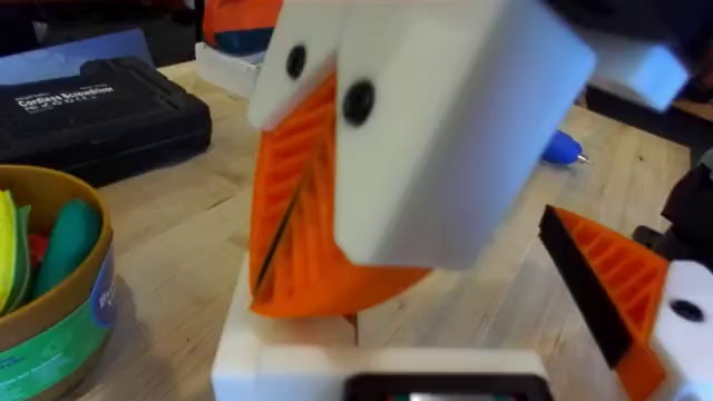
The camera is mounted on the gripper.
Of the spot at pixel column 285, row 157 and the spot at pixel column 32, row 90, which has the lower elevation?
spot at pixel column 32, row 90

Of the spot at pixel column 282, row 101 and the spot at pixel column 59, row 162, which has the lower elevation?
spot at pixel column 59, row 162

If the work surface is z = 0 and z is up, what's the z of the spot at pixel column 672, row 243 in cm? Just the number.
6.1

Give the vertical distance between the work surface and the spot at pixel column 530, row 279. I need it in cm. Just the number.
0.0

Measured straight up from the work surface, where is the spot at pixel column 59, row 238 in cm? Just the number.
8.8

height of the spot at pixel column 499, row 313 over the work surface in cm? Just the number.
0.0

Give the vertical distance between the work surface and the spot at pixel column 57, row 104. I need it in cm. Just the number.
6.1

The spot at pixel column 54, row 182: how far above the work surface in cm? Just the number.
9.2

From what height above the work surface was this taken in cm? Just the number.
27.8

